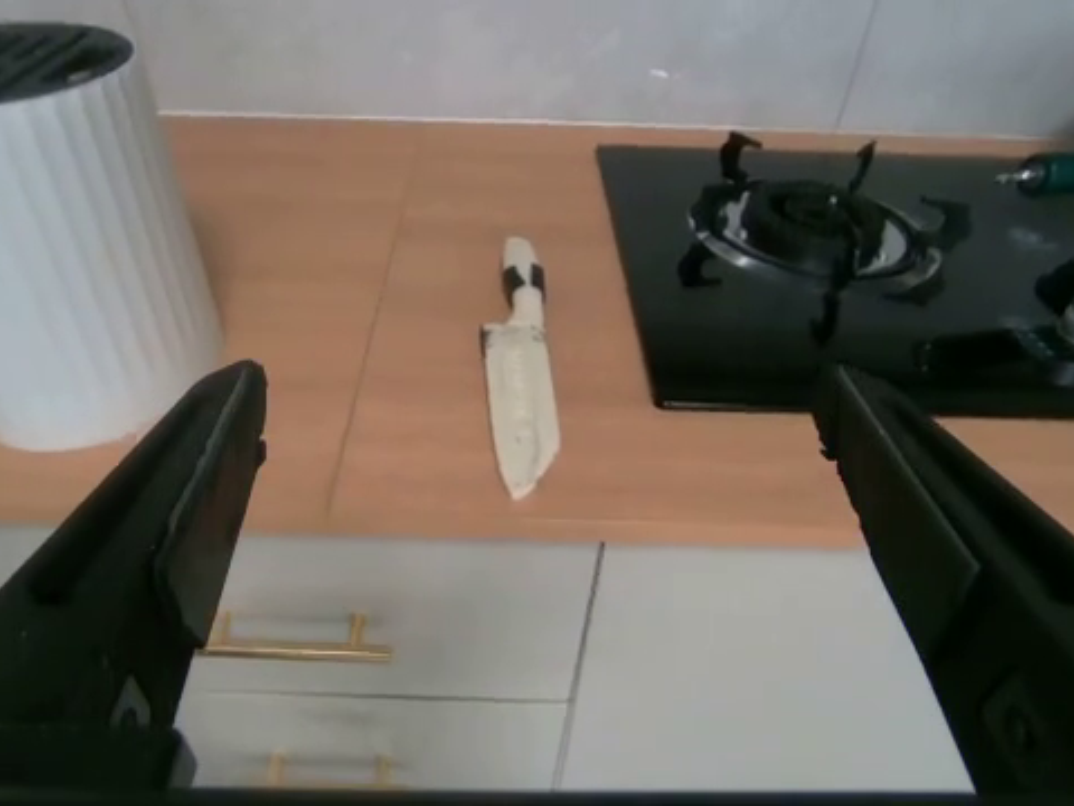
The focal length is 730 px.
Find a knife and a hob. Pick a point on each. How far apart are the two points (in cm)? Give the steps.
Knife: pixel (522, 404), depth ≈ 46.8 cm
Hob: pixel (853, 269), depth ≈ 61.4 cm
Gap in the image plane ≈ 31.0 cm
Depth gap = 61.4 - 46.8 = 14.6 cm
Total distance = √(gap in the image plane² + depth gap²) = √(31.0² + 14.6²) = 34.3 cm
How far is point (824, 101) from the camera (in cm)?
84.7
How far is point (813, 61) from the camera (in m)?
0.816
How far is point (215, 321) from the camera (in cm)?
49.2
